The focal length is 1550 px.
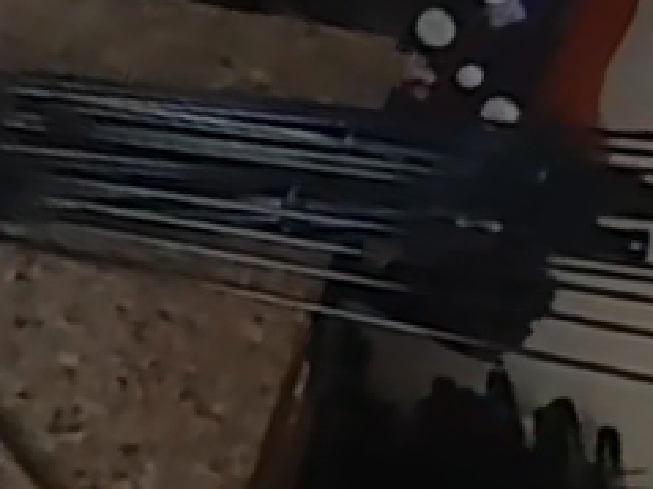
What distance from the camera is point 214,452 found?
567 millimetres

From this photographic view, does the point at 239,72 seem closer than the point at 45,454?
No

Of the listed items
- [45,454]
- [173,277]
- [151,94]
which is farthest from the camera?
[151,94]

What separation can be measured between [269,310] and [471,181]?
10.8cm

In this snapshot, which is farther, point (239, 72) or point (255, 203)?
point (239, 72)

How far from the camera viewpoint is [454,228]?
2.087ft

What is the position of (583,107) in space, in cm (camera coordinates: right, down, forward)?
(25.0, -13.4, 155.5)

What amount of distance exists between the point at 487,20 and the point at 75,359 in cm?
94.5

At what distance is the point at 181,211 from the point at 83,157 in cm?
5.0

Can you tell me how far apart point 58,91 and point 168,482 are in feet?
0.68

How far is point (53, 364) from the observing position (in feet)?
1.94

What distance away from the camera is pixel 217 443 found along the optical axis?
0.57m

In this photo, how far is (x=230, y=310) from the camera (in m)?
0.61

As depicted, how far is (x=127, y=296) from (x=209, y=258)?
37 millimetres

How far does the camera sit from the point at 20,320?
0.61 meters

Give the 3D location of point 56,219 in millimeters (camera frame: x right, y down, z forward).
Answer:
(-112, -10, 637)

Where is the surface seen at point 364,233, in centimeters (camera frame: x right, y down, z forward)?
(1.5, -0.4, 63.4)

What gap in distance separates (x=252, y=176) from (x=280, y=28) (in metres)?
0.11

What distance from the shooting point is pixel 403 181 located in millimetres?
650

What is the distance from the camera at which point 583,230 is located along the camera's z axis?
2.151 feet

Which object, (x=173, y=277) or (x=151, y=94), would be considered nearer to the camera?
(x=173, y=277)

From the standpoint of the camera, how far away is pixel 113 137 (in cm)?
66.2

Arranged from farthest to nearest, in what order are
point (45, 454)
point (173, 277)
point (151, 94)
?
point (151, 94)
point (173, 277)
point (45, 454)
